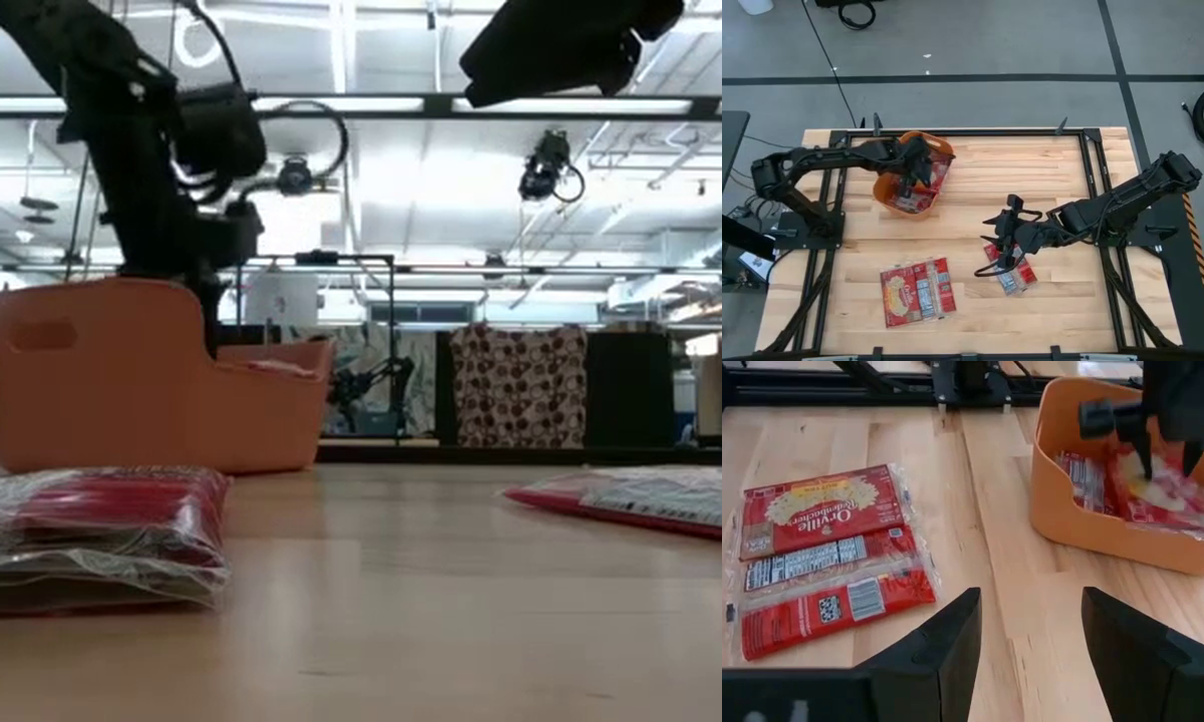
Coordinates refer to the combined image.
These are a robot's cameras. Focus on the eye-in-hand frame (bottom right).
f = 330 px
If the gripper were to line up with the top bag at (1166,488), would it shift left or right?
Right.
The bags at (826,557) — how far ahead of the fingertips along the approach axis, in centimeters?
20.3 cm.
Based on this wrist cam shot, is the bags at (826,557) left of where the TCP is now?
Yes.
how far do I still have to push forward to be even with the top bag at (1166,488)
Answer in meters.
0.261 m.
